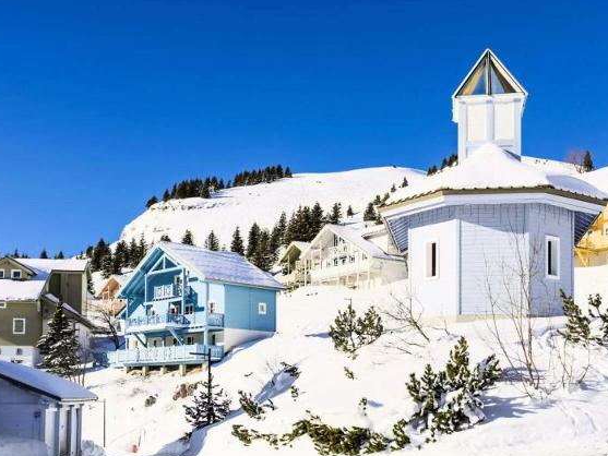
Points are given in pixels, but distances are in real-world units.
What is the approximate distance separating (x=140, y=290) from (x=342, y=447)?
35.1 meters

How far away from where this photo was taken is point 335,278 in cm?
6871

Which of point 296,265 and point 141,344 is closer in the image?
point 141,344

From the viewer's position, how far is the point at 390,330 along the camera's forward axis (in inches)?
873

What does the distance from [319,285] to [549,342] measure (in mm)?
51267

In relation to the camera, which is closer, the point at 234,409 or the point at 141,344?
the point at 234,409

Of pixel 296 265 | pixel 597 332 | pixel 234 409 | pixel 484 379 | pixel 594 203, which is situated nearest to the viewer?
pixel 484 379

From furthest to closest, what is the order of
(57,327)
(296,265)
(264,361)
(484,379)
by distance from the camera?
(296,265) > (57,327) > (264,361) > (484,379)

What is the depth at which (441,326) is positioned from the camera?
22.8m

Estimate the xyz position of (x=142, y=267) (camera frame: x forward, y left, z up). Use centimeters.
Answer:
(4747, 930, -229)

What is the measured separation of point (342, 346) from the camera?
20.8 m

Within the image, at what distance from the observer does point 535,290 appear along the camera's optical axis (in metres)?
22.6

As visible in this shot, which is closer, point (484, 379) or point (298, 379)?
point (484, 379)

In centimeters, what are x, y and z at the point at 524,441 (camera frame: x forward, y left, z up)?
(1453, -392, -379)

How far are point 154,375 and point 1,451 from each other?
22.4 meters

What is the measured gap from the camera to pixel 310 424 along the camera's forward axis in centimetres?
1660

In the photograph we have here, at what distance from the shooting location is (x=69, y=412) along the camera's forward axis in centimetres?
2334

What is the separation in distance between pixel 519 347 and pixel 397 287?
21340 millimetres

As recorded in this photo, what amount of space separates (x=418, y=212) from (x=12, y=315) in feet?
123

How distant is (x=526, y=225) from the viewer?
2257 centimetres

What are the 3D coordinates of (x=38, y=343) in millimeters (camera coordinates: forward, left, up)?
(50705, 16271, -7066)

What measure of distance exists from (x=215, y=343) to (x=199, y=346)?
313 cm

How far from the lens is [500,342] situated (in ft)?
58.1
